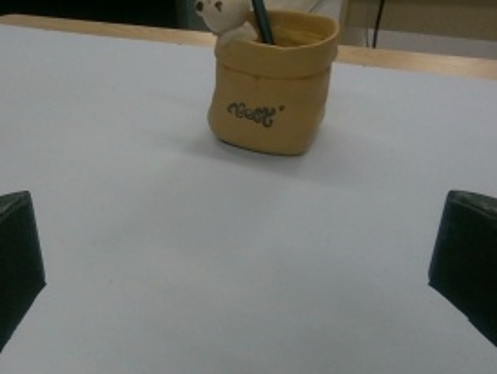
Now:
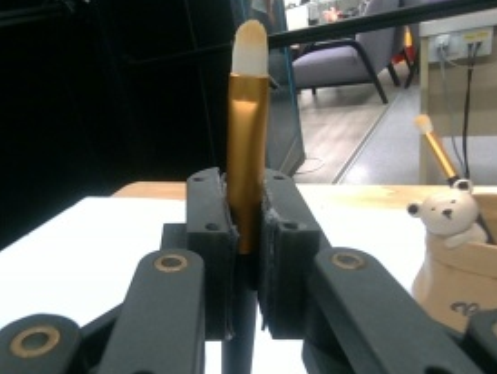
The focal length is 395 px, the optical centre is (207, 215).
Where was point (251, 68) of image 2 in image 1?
out of view
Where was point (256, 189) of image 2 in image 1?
moved
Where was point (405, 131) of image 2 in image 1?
hidden
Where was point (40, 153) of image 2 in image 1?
out of view
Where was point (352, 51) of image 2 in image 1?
out of view
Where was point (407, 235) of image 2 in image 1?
hidden
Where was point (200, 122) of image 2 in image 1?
out of view
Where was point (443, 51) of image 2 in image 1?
out of view
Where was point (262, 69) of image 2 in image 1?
out of view
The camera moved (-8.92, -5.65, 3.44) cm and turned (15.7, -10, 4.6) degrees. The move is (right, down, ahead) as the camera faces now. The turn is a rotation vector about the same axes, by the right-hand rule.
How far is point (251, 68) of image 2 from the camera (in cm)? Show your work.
Match in image 1: out of view, so can't triangulate
Depth ≈ 9.3 cm
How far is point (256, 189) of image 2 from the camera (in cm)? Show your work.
Match in image 1: it moved, so can't triangulate
Depth ≈ 9.7 cm
